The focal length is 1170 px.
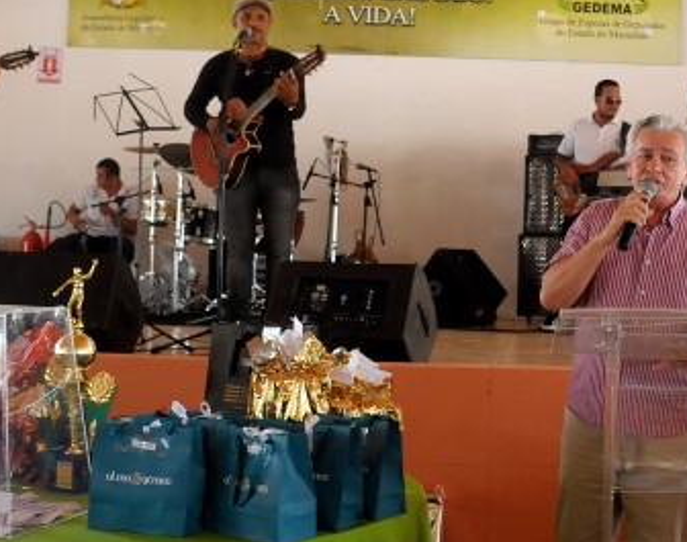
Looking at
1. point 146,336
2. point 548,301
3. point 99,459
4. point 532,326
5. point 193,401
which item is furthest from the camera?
point 532,326

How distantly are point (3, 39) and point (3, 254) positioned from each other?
4.40 meters

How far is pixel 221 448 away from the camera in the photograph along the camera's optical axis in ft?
6.73

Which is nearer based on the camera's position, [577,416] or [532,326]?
[577,416]

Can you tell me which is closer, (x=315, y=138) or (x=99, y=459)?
(x=99, y=459)

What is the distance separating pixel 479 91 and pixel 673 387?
6.11m

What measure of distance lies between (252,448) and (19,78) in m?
7.21

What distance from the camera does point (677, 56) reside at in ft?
27.1

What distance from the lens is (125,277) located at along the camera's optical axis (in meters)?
4.56

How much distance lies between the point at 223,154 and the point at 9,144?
12.3 ft

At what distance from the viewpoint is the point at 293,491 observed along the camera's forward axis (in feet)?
6.47

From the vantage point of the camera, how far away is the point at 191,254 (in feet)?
27.7

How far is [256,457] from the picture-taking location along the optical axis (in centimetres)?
200

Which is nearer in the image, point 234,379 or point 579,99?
point 234,379

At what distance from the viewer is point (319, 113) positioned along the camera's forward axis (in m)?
8.52

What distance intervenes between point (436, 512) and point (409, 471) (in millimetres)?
351

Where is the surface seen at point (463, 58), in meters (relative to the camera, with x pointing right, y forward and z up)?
(0.86, 8.43, 1.53)

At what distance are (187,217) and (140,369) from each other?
3.86 meters

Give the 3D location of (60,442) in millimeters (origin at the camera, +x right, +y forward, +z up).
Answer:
(-541, 2278, -329)

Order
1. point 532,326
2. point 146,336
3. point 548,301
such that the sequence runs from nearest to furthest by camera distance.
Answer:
point 548,301 < point 146,336 < point 532,326

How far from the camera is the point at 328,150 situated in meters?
8.37

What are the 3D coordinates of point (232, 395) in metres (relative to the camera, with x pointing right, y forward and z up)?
(-0.27, 2.89, -0.31)

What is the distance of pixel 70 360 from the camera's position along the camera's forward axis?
2.24 m
